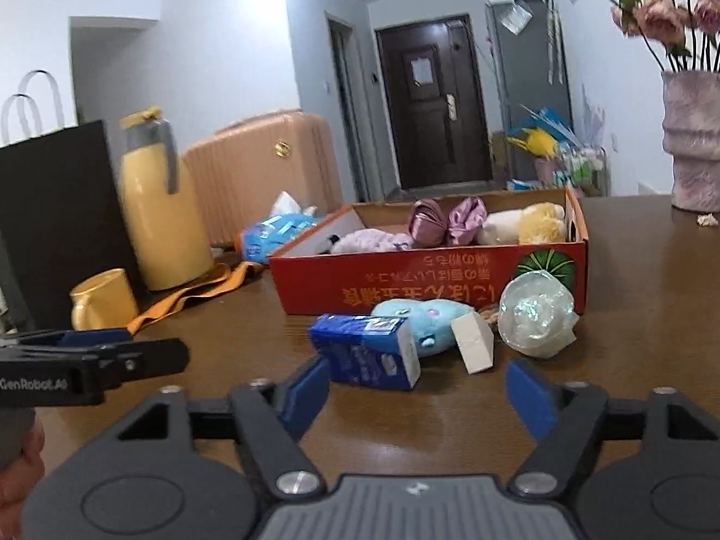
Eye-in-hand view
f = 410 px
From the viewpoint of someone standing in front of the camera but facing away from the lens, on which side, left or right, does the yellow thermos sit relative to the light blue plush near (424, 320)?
left
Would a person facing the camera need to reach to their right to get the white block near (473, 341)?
no
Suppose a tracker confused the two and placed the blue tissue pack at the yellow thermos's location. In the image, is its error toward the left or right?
left
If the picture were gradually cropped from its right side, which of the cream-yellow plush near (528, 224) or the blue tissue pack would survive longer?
the blue tissue pack
